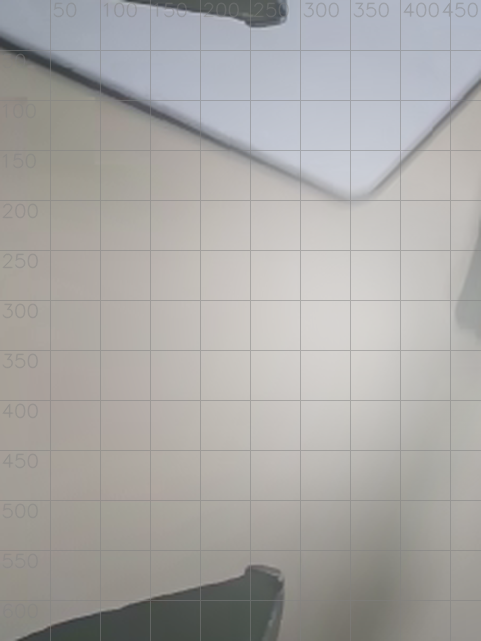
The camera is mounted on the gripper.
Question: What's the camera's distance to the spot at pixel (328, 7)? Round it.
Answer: 0.23 m

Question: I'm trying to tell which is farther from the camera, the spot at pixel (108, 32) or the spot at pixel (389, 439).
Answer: The spot at pixel (389, 439)

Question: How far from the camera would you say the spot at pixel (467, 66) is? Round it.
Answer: 0.27 m

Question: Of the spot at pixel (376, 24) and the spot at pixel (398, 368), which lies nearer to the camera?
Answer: The spot at pixel (376, 24)

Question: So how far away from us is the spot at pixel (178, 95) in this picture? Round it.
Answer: 0.24 m

